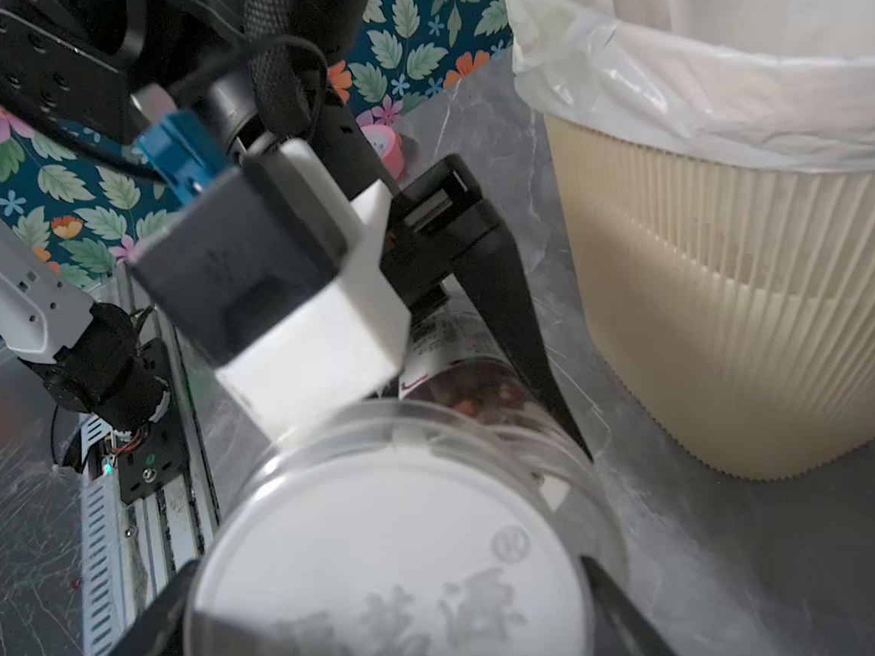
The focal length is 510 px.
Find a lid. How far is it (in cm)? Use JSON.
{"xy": [392, 616], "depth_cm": 7.4}
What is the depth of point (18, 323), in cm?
44.6
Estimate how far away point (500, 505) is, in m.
0.073
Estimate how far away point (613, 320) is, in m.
0.349
